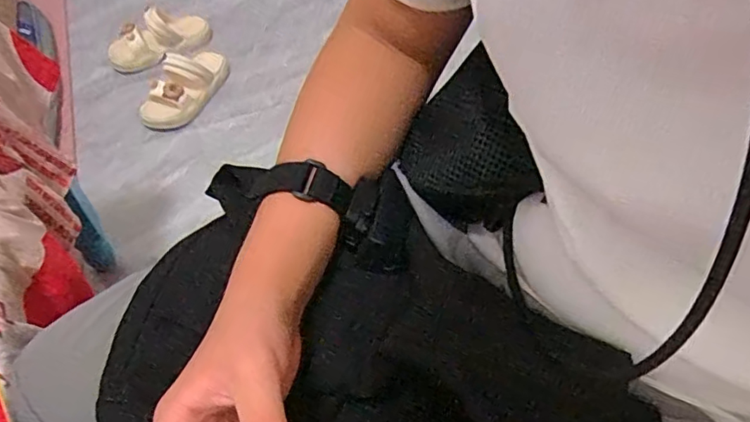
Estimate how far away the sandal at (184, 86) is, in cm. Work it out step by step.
Edge pixels: (204, 50), (164, 131)
Actual size ~ 20.0 cm
Size in the image = sqrt((204 - 164)**2 + (131 - 50)**2) = 90 px
Focal length ~ 560 px
Depth = focal length * actual size / size in the image = 560 * 20.0 / 90 = 124.4 cm
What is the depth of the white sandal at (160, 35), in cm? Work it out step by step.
Edge pixels: (109, 62), (208, 21)
Actual size ~ 25.2 cm
Size in the image = sqrt((208 - 109)**2 + (62 - 21)**2) = 107 px
Depth = focal length * actual size / size in the image = 560 * 25.2 / 107 = 131.9 cm
